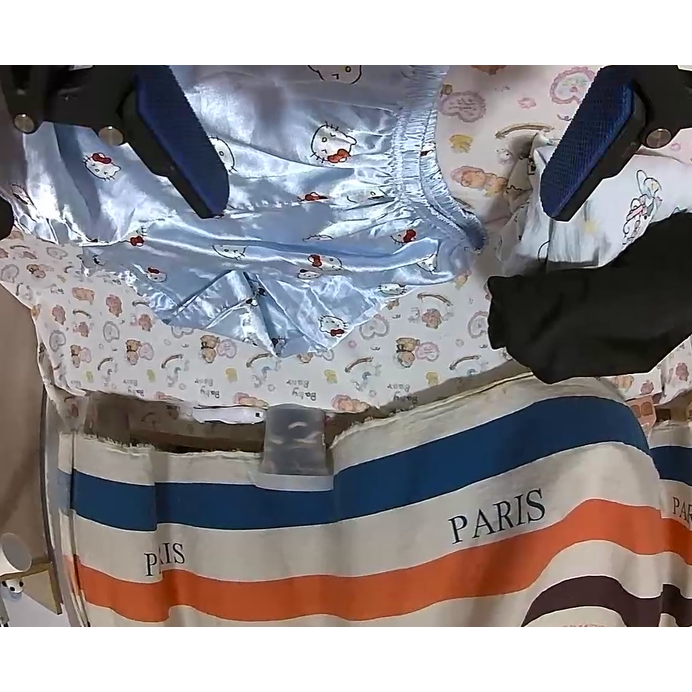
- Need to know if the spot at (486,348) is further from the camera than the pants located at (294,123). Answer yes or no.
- Yes
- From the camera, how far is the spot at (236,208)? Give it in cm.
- Roughly 26.7 centimetres
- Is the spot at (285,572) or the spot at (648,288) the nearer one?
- The spot at (648,288)
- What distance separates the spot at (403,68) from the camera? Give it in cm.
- Roughly 13.9 centimetres
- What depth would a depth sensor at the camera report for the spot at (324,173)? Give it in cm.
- Roughly 22.3 centimetres
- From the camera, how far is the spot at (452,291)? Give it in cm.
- Roughly 41.3 centimetres
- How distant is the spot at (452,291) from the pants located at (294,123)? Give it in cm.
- Roughly 28.6 centimetres
